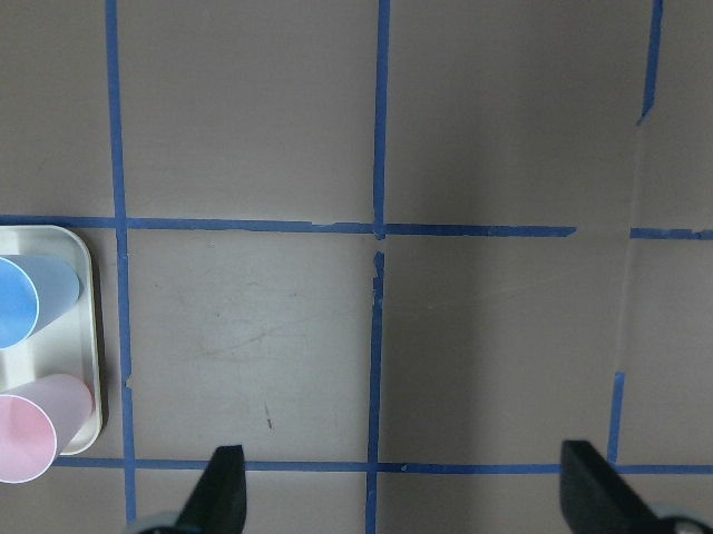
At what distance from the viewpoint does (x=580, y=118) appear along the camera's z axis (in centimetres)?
47.3

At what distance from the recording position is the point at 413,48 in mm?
462

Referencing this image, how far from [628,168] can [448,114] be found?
0.177m

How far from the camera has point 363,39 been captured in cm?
46.0

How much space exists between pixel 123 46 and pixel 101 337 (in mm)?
269

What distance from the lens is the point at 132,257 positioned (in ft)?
1.591

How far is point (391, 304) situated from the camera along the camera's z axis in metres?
0.495

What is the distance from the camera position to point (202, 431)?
0.511 meters

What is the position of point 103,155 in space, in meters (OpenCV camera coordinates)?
(-0.234, -0.104, 0.471)

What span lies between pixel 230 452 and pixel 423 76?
406 millimetres

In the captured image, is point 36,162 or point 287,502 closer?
point 36,162

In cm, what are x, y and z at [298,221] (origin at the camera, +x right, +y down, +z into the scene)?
(-5.8, -4.4, 48.3)

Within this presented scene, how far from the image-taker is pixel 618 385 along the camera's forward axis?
1.675 feet

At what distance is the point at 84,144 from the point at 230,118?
13.5cm

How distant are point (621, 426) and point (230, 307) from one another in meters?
0.405

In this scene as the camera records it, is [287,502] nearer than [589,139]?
No

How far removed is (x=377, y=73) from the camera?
465 mm

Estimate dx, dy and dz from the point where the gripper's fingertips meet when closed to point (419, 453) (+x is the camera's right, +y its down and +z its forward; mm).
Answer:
(47, 127, 357)

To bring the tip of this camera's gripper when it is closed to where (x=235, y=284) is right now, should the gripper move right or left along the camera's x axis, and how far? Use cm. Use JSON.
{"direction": "left", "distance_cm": 13.0}

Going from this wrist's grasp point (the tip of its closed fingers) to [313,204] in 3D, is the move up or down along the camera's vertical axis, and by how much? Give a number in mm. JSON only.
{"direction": "up", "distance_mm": 118}

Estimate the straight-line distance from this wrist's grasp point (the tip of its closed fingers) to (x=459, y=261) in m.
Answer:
0.346

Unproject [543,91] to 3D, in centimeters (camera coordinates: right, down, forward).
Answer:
(16.7, -16.1, 46.9)

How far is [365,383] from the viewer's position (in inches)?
19.92

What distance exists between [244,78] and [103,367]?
1.003 ft
